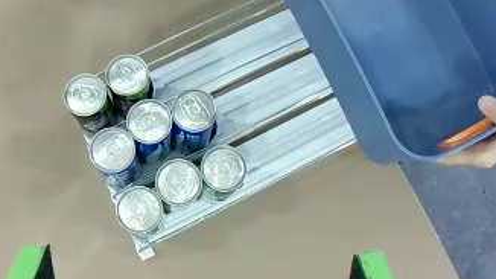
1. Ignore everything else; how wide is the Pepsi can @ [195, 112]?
approx. 46 mm
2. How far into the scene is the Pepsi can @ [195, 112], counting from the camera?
approx. 618 mm
